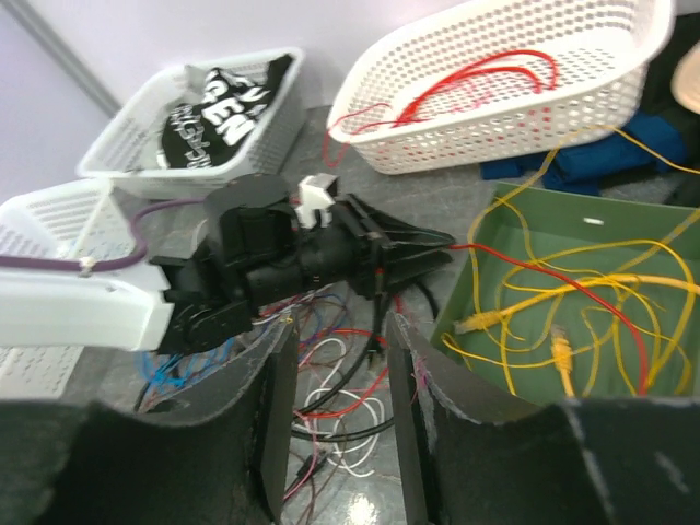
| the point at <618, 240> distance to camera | 0.397 meters |
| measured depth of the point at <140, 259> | 0.355 meters |
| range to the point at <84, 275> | 0.304 meters |
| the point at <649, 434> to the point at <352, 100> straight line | 0.596 meters |
